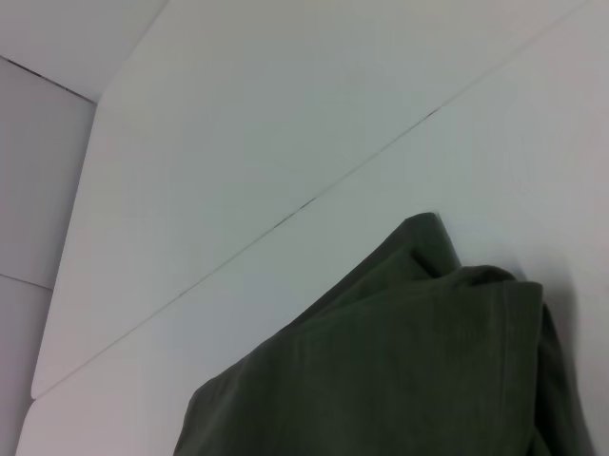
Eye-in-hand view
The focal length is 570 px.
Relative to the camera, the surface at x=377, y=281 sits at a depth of 30.6 centimetres.
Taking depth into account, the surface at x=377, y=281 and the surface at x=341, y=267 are 6.1 centimetres apart.
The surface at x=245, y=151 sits 54.1 centimetres from the camera.
